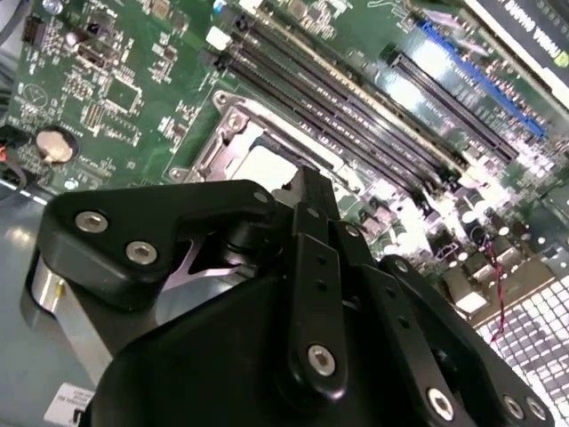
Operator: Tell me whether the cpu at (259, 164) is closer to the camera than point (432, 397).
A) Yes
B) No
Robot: B) No
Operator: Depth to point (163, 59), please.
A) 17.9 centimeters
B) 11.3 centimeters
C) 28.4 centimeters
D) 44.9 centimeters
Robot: A) 17.9 centimeters
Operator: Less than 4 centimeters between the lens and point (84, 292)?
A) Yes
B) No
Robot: B) No
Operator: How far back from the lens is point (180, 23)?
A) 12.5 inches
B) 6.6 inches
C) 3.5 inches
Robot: B) 6.6 inches
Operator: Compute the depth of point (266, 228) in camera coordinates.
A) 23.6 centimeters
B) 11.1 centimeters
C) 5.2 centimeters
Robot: B) 11.1 centimeters
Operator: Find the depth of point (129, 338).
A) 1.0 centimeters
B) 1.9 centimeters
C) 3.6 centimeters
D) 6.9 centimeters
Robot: D) 6.9 centimeters
